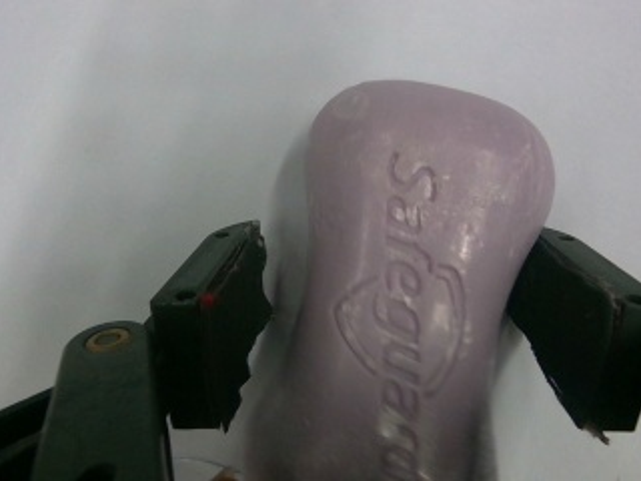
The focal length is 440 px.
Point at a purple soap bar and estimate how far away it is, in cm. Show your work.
Pixel: (431, 177)
Edge pixels: (309, 275), (502, 314)
Apparent size = √((502 − 309)² + (314 − 275)²) = 197 px
Real size ≈ 3.5 cm
Distance from the camera = focal length × real size / apparent size = 440 × 3.5 / 197 = 7.8 cm
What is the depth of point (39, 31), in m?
0.113
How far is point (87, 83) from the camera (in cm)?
11.3
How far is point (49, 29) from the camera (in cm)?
11.3
